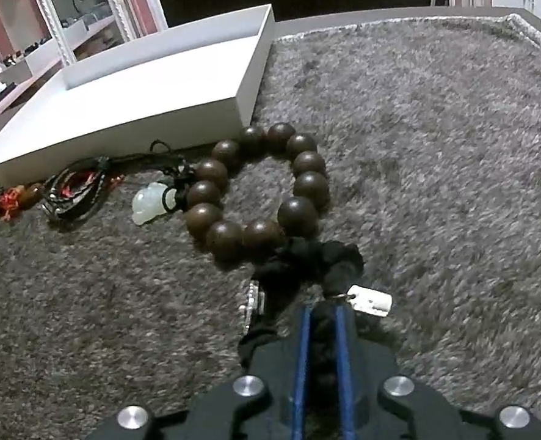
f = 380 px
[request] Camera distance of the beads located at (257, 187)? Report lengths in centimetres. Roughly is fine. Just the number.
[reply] 22
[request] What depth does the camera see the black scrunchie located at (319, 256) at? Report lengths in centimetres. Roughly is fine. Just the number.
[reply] 15
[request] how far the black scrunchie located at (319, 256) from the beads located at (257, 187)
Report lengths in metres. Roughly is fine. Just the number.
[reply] 0.08
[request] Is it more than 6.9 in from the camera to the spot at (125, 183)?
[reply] yes
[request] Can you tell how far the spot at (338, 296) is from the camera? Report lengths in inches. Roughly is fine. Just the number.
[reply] 5
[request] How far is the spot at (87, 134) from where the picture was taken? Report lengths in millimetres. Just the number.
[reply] 259
